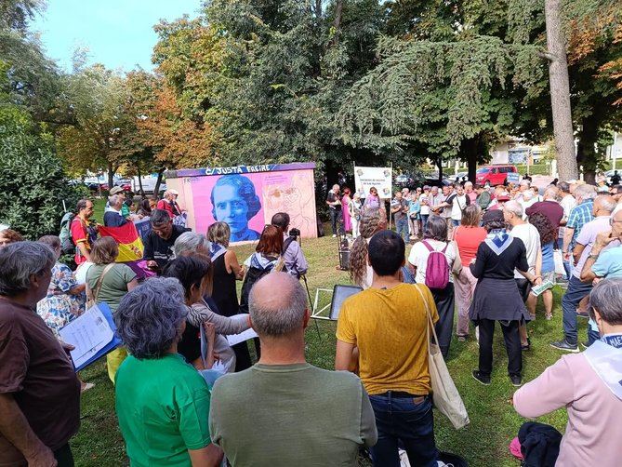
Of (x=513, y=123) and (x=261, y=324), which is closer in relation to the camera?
(x=261, y=324)

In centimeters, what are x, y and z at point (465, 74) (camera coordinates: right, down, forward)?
(477, -490, 1282)

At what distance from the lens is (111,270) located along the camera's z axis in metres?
4.21

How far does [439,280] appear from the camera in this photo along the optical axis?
4.50 m

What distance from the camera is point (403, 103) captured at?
1432 cm

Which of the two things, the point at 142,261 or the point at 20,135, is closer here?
the point at 142,261

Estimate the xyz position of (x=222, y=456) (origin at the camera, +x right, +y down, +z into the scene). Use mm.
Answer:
(-368, 928, 1729)

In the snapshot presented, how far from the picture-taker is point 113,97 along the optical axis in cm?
2869

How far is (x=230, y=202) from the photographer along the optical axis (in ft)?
46.1

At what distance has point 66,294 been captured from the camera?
14.8 ft

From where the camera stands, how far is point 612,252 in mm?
3633

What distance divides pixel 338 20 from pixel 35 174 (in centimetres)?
1436

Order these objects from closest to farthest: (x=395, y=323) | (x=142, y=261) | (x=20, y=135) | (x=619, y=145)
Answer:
(x=395, y=323), (x=142, y=261), (x=20, y=135), (x=619, y=145)

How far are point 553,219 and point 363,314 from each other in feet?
18.9

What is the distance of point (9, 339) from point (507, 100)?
1892cm

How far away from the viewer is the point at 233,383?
1449mm

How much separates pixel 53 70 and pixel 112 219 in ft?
62.1

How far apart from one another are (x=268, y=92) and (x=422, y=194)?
25.9 feet

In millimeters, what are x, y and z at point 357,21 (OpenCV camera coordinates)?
(2044, -9301, 18234)

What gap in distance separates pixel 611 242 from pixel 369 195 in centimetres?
957

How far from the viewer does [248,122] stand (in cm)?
1802

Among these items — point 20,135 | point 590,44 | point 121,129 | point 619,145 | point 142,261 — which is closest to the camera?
point 142,261

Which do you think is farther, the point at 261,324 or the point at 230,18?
the point at 230,18
